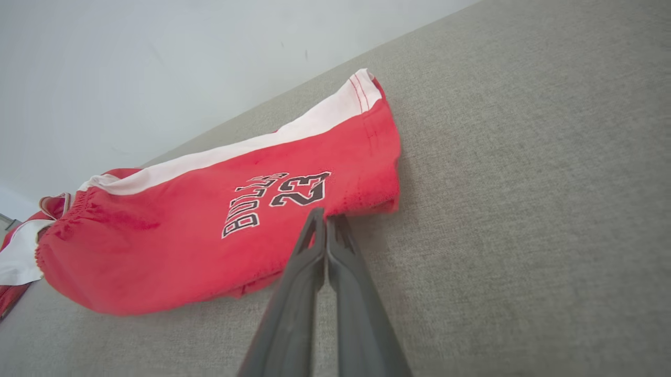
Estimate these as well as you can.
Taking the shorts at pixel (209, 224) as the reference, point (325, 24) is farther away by 266 millimeters.
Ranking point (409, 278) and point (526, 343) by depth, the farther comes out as point (409, 278).
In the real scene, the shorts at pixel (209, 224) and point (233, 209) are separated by 28 millimeters, point to point.
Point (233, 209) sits 170 millimeters from the camera.
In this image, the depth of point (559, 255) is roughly 98 millimeters.
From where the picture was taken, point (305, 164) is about 178 millimeters away.
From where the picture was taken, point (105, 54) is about 498 millimeters away.
